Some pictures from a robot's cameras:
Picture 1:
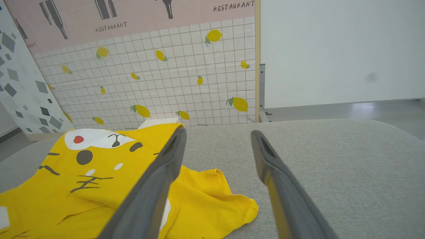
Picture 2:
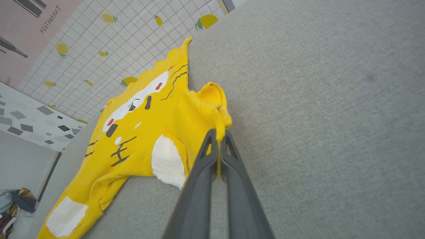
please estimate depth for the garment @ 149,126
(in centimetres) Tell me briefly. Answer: The depth is 26.6 centimetres.
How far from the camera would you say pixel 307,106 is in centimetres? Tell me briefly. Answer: The camera is 16.0 centimetres from pixel 307,106.
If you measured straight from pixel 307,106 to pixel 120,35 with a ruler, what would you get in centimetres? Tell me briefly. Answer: About 96.3 centimetres.
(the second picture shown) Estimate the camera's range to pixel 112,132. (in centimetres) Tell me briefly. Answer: Somewhere near 34.4 centimetres.
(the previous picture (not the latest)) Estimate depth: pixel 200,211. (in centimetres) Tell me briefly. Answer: Roughly 20.7 centimetres.
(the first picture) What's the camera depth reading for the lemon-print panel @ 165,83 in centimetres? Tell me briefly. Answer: Estimated at 89.0 centimetres.
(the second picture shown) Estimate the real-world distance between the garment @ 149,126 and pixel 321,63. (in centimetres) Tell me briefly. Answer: Around 24.7 centimetres, point to point.
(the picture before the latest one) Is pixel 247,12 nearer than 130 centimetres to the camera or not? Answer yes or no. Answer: yes
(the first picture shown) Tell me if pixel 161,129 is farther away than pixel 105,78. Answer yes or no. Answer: no
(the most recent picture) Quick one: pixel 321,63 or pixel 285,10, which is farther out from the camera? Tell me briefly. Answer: Pixel 285,10 is the farther one.
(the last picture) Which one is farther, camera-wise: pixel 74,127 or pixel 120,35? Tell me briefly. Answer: My answer is pixel 74,127.
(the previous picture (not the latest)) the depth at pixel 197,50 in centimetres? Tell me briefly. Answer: 78.8 centimetres or so.
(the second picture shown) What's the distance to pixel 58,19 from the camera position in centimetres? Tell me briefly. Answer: Its depth is about 72.3 centimetres.
